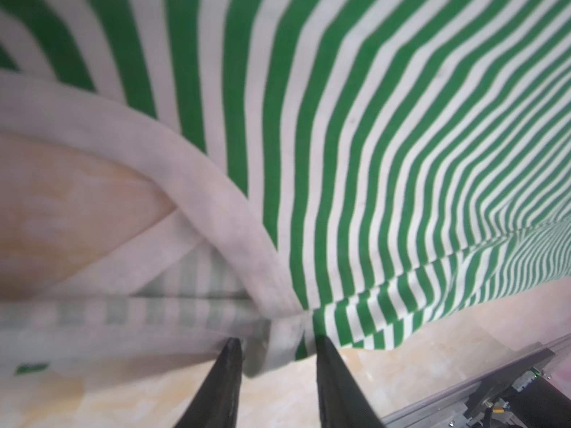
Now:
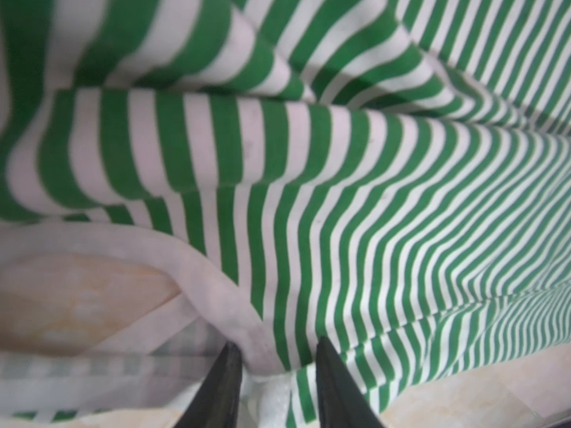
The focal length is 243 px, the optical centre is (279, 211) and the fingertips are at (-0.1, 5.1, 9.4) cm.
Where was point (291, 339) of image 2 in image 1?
[310, 273]
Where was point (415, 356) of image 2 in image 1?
[440, 293]
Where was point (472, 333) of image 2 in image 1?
[490, 268]
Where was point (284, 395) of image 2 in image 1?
[296, 337]
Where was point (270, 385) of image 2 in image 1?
[283, 326]
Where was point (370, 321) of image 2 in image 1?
[398, 257]
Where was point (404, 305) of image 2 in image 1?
[435, 239]
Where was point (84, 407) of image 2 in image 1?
[56, 362]
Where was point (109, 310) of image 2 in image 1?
[76, 229]
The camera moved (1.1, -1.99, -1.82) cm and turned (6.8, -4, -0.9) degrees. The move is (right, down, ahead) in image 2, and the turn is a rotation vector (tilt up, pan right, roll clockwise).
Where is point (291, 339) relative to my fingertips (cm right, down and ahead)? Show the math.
Match in image 1: (310, 273)
Lens distortion: small, but non-square pixels can throw off triangulation
Estimated depth ≈ 10.1 cm
Right of the camera ≈ 0.5 cm
Down from the camera ≈ 5.0 cm
From the fingertips = (right, down, depth) − fingertips = (0.5, 5.0, 10.1) − (-0.1, 5.1, 9.4) = (0.6, -0.1, 0.7) cm
Between the fingers? maybe
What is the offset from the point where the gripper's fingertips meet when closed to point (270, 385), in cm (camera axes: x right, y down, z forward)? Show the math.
Match in image 1: (283, 326)
Lens distortion: small
With the camera's turn undone = (283, 326) rotated by (-6.8, 4, 0.9) degrees = (299, 364)
Parallax in x = 299 − 270 = 29 px
Pixels from centre = 299 − 279 = 20 px
Depth = (focal length × move right − pixels from centre × move ahead) / parallax = (243 × 1.1 − 20 × (-1.82)) / 29 = (267.3 − (-36.4)) / 29 = 303.7 / 29 = 10.5 cm
Right of the camera ≈ -0.4 cm
Down from the camera ≈ 7.1 cm
From the fingertips = (right, down, depth) − fingertips = (-0.4, 7.1, 10.5) − (-0.1, 5.1, 9.4) = (-0.3, 2.0, 1.1) cm
Between the fingers? no
